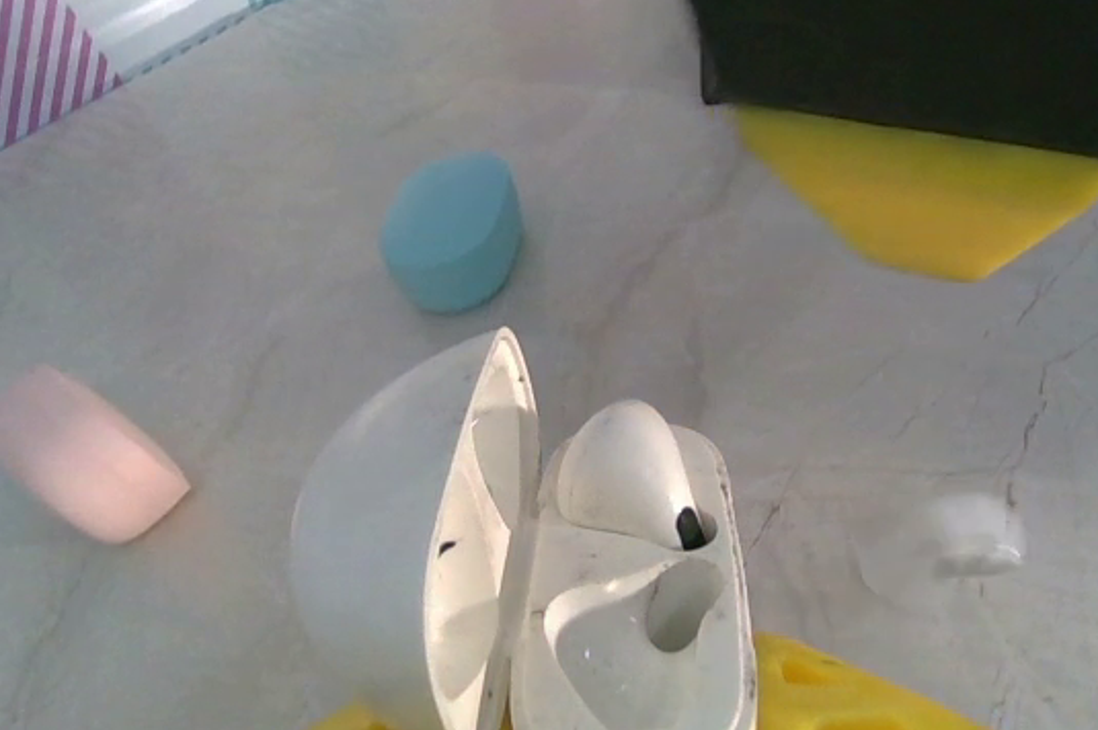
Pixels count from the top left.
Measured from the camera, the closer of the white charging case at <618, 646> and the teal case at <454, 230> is the white charging case.
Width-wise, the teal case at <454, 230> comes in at five centimetres.
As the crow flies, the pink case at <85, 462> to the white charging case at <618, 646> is nineteen centimetres.
